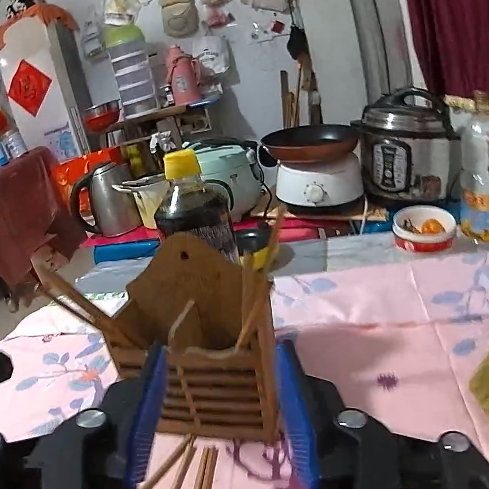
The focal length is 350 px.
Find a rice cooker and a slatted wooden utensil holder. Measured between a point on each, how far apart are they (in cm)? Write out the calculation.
Rice cooker: at (229, 165), depth: about 85.6 cm
Slatted wooden utensil holder: at (191, 302), depth: about 33.2 cm
Offset across the image: about 28.2 cm
Depth offset = 85.6 - 33.2 = 52.4 cm
Distance = sqrt(offset across the image^2 + depth offset^2) = sqrt(28.2^2 + 52.4^2) = 59.5 cm
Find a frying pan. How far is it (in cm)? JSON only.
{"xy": [296, 148], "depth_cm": 75.2}
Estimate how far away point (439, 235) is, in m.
0.505
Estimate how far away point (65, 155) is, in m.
2.243
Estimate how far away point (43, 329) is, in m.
0.601
